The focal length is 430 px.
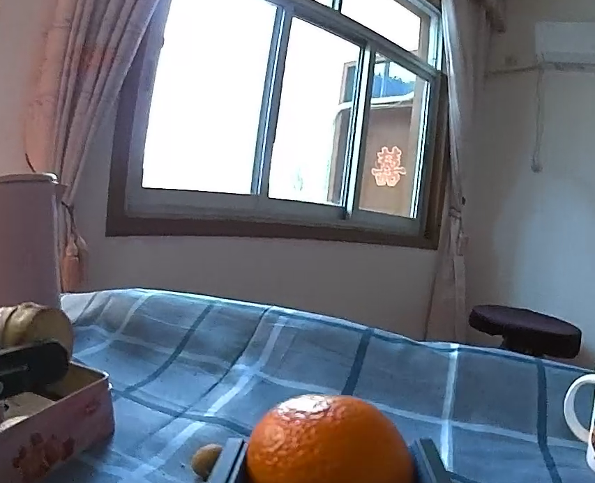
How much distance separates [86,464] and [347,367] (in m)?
0.28

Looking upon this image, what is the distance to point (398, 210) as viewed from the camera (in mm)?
2437

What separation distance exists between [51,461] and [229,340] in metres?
0.27

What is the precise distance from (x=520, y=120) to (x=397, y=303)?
1.44 metres

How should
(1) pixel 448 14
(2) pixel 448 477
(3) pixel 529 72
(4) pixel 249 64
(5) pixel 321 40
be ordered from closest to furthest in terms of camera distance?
1. (2) pixel 448 477
2. (4) pixel 249 64
3. (5) pixel 321 40
4. (1) pixel 448 14
5. (3) pixel 529 72

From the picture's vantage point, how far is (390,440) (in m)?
0.09

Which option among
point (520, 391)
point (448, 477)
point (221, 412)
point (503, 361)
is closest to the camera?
point (448, 477)

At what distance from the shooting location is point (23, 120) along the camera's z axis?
102.6cm

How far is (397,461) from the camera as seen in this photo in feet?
0.30

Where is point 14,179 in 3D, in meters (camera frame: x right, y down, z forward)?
(-0.354, -0.100, 0.454)

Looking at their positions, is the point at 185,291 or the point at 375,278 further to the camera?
the point at 375,278

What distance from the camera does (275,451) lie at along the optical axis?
0.09 meters

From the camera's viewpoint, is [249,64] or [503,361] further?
[249,64]

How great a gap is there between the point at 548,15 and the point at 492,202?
1403 millimetres

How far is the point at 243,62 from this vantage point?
1.62 m

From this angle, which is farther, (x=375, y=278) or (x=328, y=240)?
(x=375, y=278)

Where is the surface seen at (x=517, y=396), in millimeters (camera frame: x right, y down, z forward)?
(230, 152, 381)

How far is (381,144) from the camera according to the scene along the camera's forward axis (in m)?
2.28

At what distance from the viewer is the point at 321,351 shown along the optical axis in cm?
46.2

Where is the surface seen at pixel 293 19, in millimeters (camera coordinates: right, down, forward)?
(-34, -998, 1720)

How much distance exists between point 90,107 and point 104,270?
1.658 feet

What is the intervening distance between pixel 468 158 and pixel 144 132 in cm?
185.9

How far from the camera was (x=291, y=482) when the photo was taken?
0.283 feet
